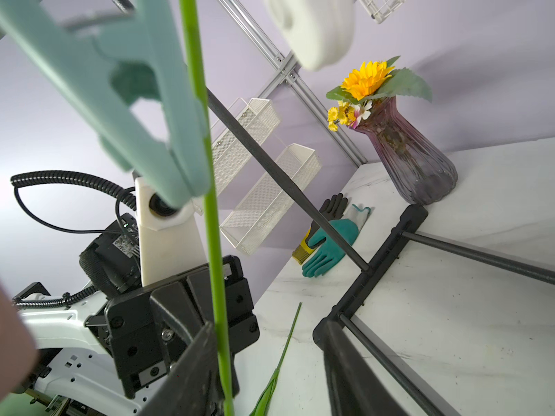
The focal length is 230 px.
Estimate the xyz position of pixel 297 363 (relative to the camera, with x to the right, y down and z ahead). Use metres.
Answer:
(0.037, 0.279, 0.458)

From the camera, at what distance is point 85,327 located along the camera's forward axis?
0.864 ft

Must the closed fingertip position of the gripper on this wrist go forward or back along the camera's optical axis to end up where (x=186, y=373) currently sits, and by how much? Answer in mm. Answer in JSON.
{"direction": "back", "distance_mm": 28}

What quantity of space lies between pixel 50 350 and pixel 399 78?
2.149ft

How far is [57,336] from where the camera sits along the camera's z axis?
0.963ft

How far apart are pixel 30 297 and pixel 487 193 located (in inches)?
28.95

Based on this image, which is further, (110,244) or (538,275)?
(538,275)

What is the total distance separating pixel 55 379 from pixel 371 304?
20.63 inches

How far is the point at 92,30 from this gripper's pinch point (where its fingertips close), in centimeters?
10.9

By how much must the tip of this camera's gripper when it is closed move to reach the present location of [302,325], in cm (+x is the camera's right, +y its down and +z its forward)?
(5.7, 19.1, 42.4)

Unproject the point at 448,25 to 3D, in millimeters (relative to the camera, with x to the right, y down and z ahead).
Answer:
(278, -278, 386)

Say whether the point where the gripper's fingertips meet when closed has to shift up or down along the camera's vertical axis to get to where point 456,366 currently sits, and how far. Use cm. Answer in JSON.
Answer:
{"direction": "down", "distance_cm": 12.4}

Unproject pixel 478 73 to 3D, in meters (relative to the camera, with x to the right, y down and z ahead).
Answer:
(0.342, -0.214, 0.408)

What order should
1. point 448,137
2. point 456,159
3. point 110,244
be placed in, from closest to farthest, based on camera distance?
1. point 110,244
2. point 456,159
3. point 448,137

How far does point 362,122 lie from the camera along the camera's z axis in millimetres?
409

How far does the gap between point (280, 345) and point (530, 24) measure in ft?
2.131

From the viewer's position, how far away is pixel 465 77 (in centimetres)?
42.6

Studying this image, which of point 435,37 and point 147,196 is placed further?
point 435,37

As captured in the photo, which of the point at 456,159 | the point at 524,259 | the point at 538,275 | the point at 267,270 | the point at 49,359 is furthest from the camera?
the point at 267,270

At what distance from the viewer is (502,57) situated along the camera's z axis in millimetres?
372

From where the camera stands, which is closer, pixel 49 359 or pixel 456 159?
pixel 49 359

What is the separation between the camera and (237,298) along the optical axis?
0.644 feet

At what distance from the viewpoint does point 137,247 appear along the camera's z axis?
8.76 inches

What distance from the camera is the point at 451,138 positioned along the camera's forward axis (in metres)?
0.533

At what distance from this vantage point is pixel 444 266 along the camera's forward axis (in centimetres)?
37.2

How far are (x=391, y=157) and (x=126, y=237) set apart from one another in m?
0.447

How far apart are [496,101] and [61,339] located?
0.753m
